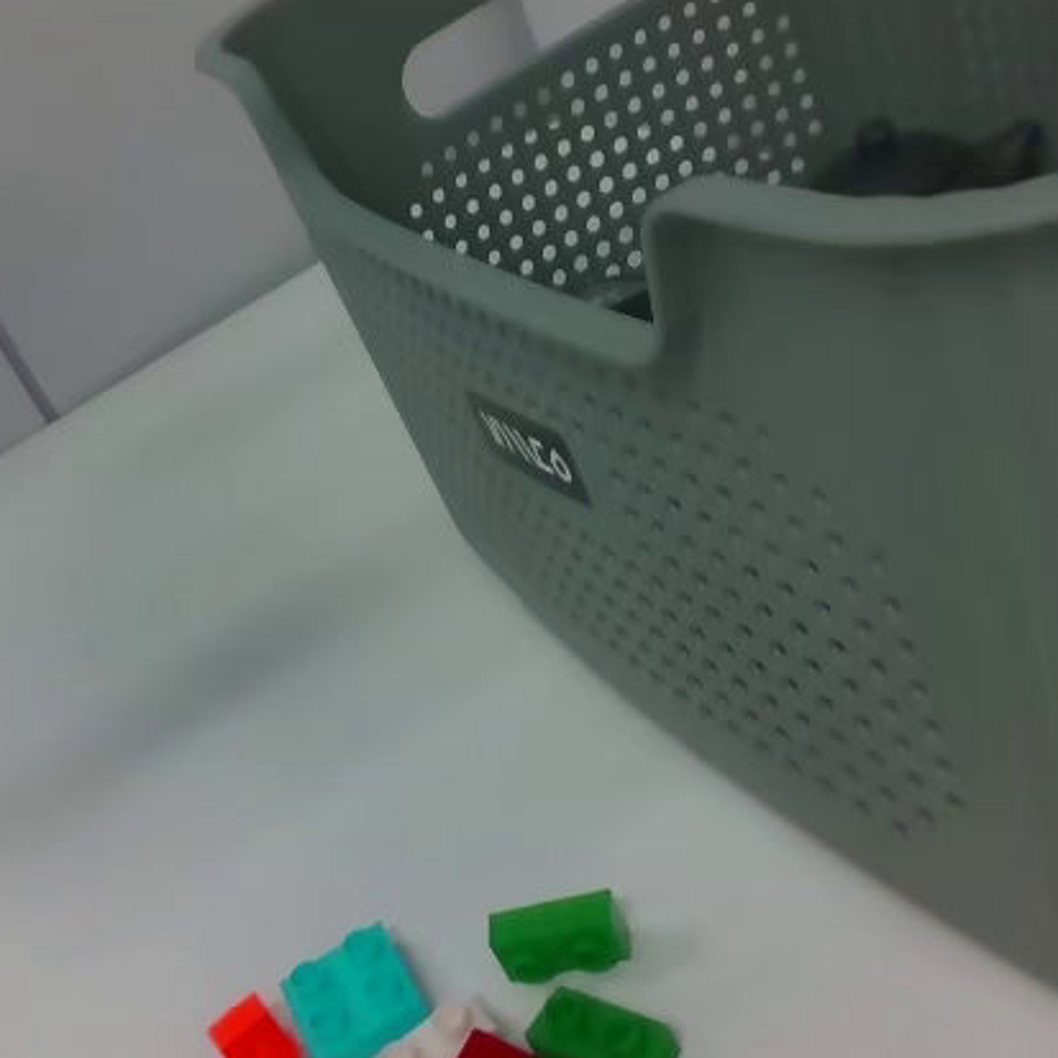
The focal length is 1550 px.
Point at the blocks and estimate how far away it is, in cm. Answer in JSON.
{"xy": [562, 938], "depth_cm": 38.2}
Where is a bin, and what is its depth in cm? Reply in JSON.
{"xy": [769, 544], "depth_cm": 29.8}
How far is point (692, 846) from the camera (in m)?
0.403
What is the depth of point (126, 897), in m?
0.480
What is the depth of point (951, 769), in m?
0.294
